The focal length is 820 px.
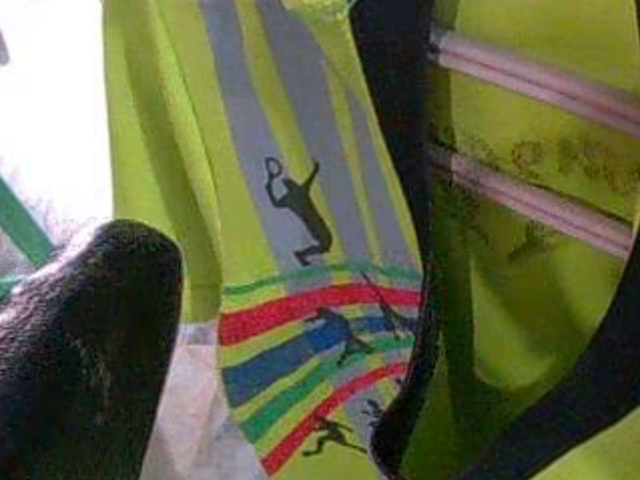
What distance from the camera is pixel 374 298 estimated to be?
0.304 metres

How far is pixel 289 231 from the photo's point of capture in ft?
1.012

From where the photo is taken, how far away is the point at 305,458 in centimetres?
41.4

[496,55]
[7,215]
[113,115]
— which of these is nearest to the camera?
[496,55]

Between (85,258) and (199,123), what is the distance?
21.0cm

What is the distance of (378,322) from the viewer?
317mm

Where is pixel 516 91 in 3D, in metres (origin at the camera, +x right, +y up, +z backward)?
(0.050, 0.038, -0.201)

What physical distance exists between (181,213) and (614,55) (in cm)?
20.0

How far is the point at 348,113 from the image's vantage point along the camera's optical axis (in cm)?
23.8

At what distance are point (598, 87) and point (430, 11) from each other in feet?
0.144

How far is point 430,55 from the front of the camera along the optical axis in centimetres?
20.6

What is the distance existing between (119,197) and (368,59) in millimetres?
175

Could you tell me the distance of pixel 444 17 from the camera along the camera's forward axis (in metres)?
0.203

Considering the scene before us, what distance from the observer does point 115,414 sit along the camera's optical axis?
80 mm

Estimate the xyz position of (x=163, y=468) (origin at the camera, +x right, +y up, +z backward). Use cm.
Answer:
(-17.2, -25.4, -92.2)

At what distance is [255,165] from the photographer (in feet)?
0.954

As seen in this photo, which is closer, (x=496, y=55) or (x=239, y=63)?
(x=496, y=55)

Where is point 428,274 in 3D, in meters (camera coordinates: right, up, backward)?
(0.033, -0.010, -0.242)

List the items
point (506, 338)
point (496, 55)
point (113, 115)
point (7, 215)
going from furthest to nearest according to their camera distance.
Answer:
point (7, 215), point (113, 115), point (506, 338), point (496, 55)

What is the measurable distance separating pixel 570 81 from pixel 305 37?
8.0 cm

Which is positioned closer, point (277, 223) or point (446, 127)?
point (446, 127)

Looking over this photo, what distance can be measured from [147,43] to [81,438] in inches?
9.07

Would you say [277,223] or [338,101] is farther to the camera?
[277,223]
